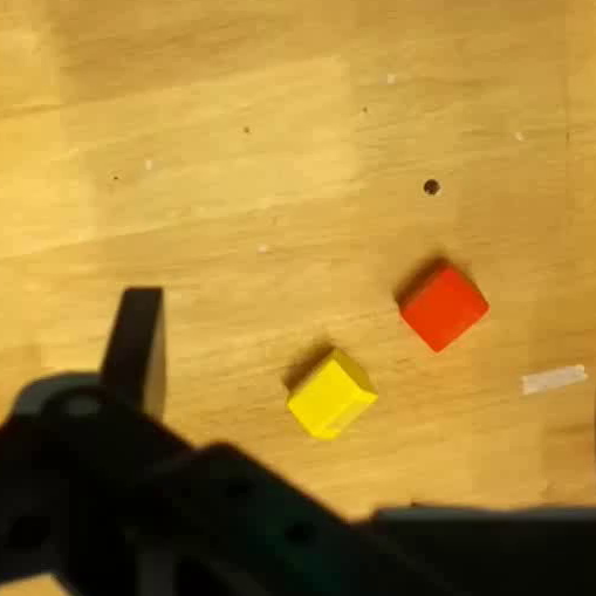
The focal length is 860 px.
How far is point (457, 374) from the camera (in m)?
0.54
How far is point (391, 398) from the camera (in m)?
0.54
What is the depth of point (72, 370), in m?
0.52
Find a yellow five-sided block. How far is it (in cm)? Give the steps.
Location: (333, 395)
Edge pixels: (302, 424), (361, 367)
Span in the image = sqrt((361 - 302)^2 + (424 - 367)^2) = 82 px
True span: about 4.8 cm
Distance = focal length * true span / span in the image = 860 * 4.8 / 82 = 50.3 cm
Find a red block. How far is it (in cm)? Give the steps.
Location: (442, 307)
Edge pixels: (417, 332), (469, 281)
Span in the image = sqrt((469 - 417)^2 + (332 - 281)^2) = 73 px
True span: about 4.1 cm
Distance = focal length * true span / span in the image = 860 * 4.1 / 73 = 48.3 cm
